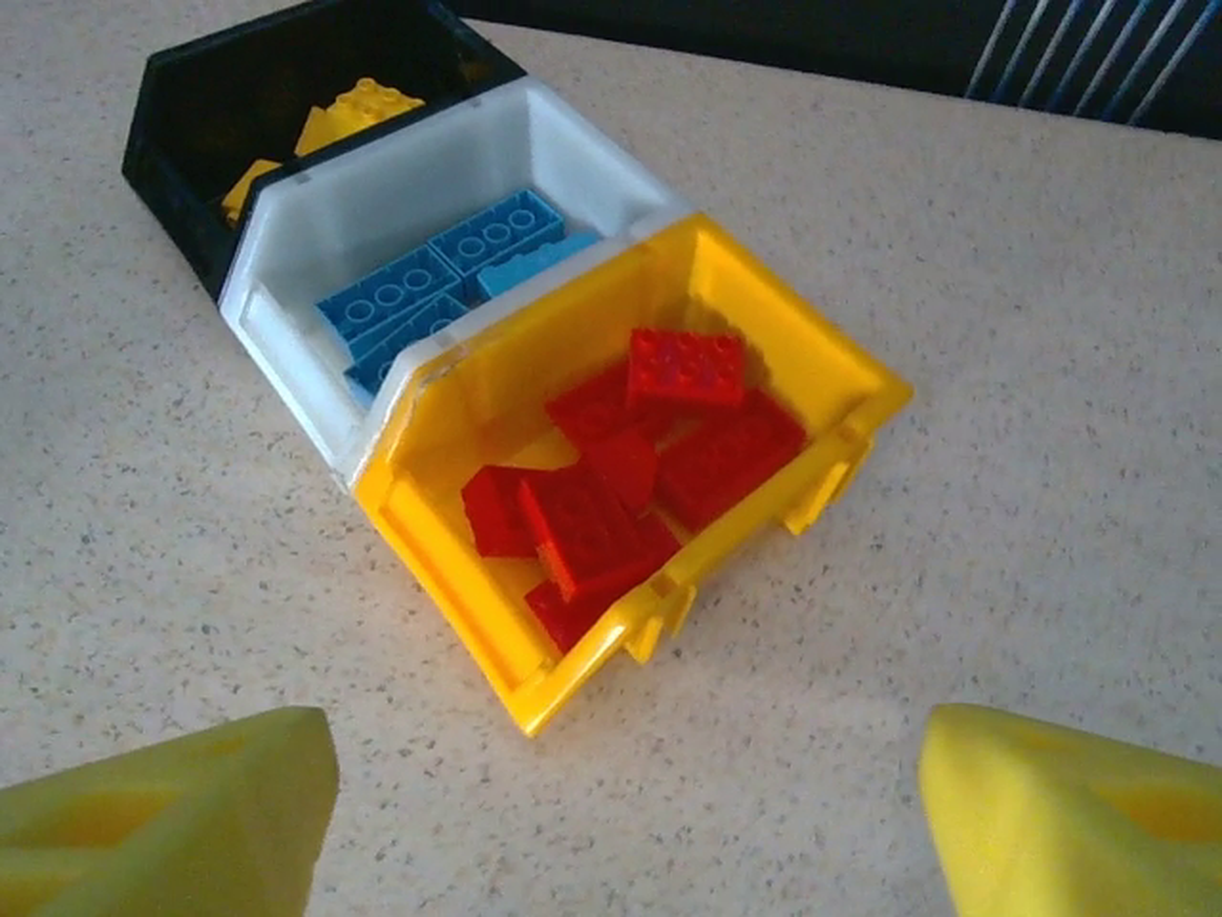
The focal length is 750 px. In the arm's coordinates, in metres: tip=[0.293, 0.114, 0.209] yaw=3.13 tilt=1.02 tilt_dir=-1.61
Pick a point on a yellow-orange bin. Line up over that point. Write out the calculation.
Yellow-orange bin: pixel (772, 306)
Where the gripper would land: (601, 867)
Gap right in the image ≈ 0.066 m
Gap up in the image ≈ 0.195 m
Image right, in the arm's axes = (cos(yaw), sin(yaw)) = (cos(3.13), sin(3.13)) = (-1.000, 0.012)
Image up, in the arm's axes = (-sin(yaw), cos(yaw)) = (-0.012, -1.000)
Move = gap right · image right + gap up · image up = 0.066 · (-1.000, 0.012) + 0.195 · (-0.012, -1.000) = (-0.068, -0.194) m
Goal = tip + move = (0.293, 0.114) + (-0.068, -0.194) = (0.225, -0.080) m
Length of the move = √((-0.068)² + (-0.194)²) = 0.206 m
Already lined up (within 0.02 m)? 0.206 ≥ 0.02, so no
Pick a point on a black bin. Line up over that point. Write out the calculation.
Black bin: pixel (289, 67)
Where the gripper would land: (601, 867)
Gap right in the image ≈ -0.171 m
Gap up in the image ≈ 0.372 m
Image right, in the arm's axes = (cos(yaw), sin(yaw)) = (cos(3.13), sin(3.13)) = (-1.000, 0.012)
Image up, in the arm's axes = (-sin(yaw), cos(yaw)) = (-0.012, -1.000)
Move = gap right · image right + gap up · image up = -0.171 · (-1.000, 0.012) + 0.372 · (-0.012, -1.000) = (0.167, -0.374) m
Goal = tip + move = (0.293, 0.114) + (0.167, -0.374) = (0.460, -0.260) m
Length of the move = √(0.167² + (-0.374)²) = 0.410 m
Already lined up (within 0.02 m)? 0.410 ≥ 0.02, so no
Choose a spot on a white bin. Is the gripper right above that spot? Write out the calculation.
White bin: pixel (306, 373)
Where the gripper would land: (601, 867)
Gap right in the image ≈ -0.126 m
Gap up in the image ≈ 0.180 m
Image right, in the arm's axes = (cos(yaw), sin(yaw)) = (cos(3.13), sin(3.13)) = (-1.000, 0.012)
Image up, in the arm's axes = (-sin(yaw), cos(yaw)) = (-0.012, -1.000)
Move = gap right · image right + gap up · image up = -0.126 · (-1.000, 0.012) + 0.180 · (-0.012, -1.000) = (0.124, -0.182) m
Goal = tip + move = (0.293, 0.114) + (0.124, -0.182) = (0.417, -0.068) m
Length of the move = √(0.124² + (-0.182)²) = 0.220 m
Lined up (within 0.02 m)? 0.220 ≥ 0.02, so no
